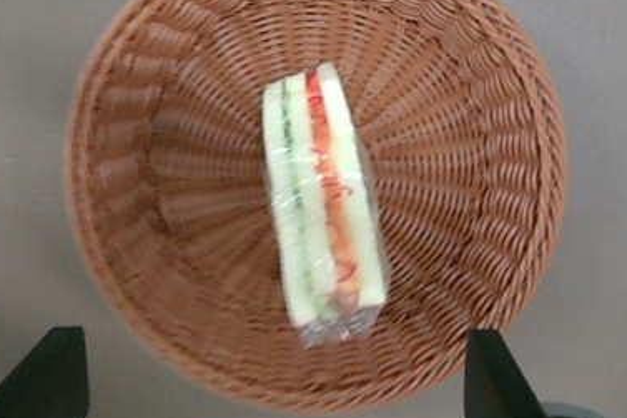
How far in front of the end effector tip, along its axis, is the sandwich at <320, 215>?
Measured along the approach axis, the fingertips are short of the sandwich at <320, 215> by 16.6 cm.

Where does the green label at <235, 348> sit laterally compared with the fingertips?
This photo doesn't show any green label.

